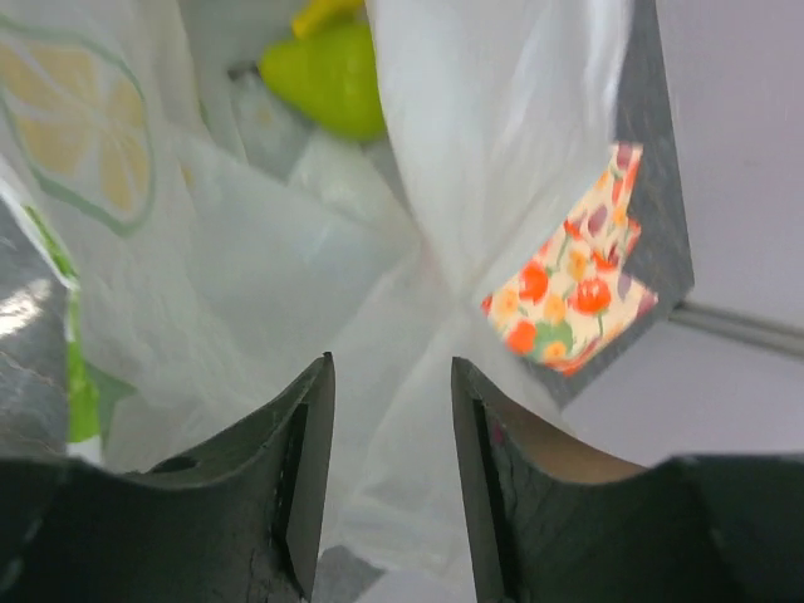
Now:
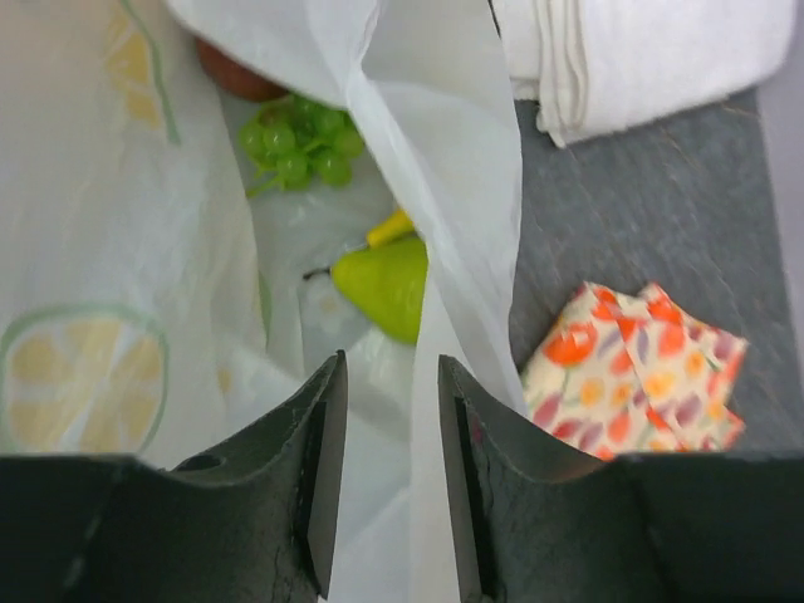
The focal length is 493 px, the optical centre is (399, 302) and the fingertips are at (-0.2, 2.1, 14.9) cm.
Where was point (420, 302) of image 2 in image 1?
[368, 86]
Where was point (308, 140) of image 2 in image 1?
out of view
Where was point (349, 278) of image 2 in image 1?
[279, 71]
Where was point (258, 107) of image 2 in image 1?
out of view
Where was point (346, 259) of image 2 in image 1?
[272, 51]
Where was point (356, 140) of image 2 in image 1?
out of view
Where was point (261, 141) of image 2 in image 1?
out of view
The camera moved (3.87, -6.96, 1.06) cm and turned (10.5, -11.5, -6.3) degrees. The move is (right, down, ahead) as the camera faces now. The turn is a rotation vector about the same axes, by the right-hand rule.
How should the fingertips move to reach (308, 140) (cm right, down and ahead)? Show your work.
Match in image 1: out of view, so can't triangulate
Estimated depth ~ 30.7 cm
Right of the camera = (x - centre x) * depth / focal length = (308 - 399) * 30.7 / 493 = -5.7 cm
Down from the camera = (y - centre y) * depth / focal length = (140 - 302) * 30.7 / 493 = -10.1 cm
Offset = (right, down, depth) - fingertips = (-5.7, -10.1, 30.7) - (-0.2, 2.1, 14.9) = (-5.5, -12.2, 15.8) cm
Is that point where the fingertips would close? no
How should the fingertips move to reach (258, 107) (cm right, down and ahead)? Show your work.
Match in image 1: out of view, so can't triangulate
Estimated depth ~ 31.8 cm
Right of the camera ~ -9.2 cm
Down from the camera ~ -12.7 cm
Offset = (right, down, depth) - fingertips = (-9.2, -12.7, 31.8) - (-0.2, 2.1, 14.9) = (-9.0, -14.8, 16.9) cm
Is that point where the fingertips would close? no
